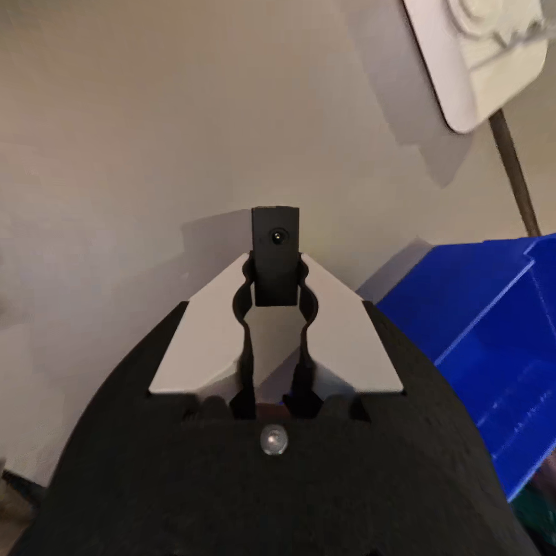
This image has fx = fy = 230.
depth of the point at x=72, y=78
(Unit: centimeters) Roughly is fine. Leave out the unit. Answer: 16
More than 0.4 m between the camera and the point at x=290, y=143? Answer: no
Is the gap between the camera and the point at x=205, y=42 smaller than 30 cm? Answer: yes
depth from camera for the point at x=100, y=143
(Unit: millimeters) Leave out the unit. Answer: 172
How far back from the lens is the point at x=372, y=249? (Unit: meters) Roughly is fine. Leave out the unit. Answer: 0.26
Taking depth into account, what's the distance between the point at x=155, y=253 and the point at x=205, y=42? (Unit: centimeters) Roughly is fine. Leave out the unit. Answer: 17
